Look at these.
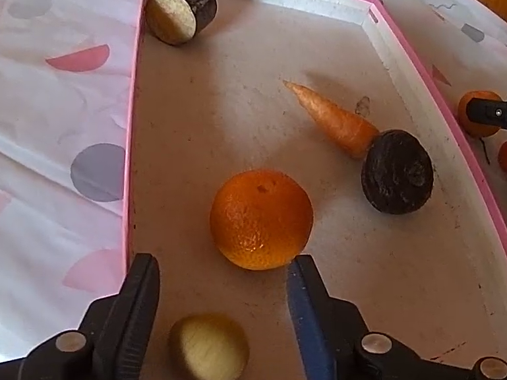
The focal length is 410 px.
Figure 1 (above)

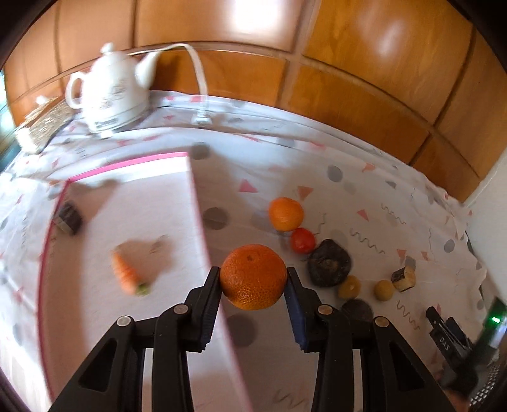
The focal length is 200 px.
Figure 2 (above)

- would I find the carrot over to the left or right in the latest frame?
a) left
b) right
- a
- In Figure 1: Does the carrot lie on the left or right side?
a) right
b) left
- a
